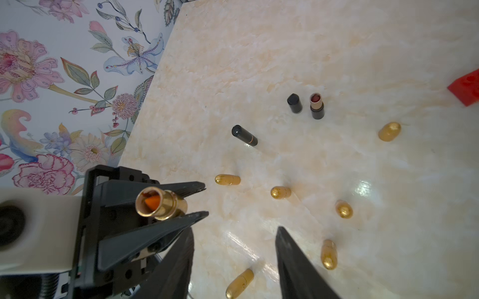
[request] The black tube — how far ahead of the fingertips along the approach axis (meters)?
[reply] 0.201 m
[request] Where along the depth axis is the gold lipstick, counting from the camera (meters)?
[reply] 0.113 m
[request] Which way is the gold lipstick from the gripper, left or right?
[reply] Left
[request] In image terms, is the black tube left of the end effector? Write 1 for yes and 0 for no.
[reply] 0
